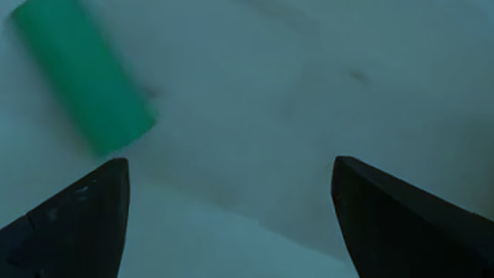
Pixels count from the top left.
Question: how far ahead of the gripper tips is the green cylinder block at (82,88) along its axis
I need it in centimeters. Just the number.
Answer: 4.6

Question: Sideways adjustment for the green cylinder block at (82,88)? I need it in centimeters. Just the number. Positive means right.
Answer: -4.6

